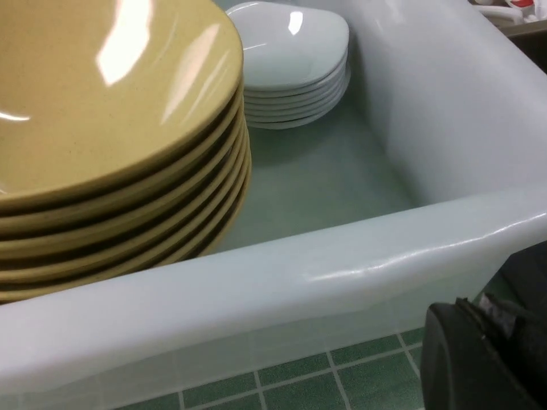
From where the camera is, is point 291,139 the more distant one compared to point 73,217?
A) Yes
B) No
A
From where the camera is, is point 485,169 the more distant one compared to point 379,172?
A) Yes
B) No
B
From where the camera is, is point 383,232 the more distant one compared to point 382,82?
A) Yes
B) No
B
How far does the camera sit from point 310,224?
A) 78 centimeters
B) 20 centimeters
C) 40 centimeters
C
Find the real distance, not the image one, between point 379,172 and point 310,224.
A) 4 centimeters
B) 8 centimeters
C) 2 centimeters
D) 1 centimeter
B
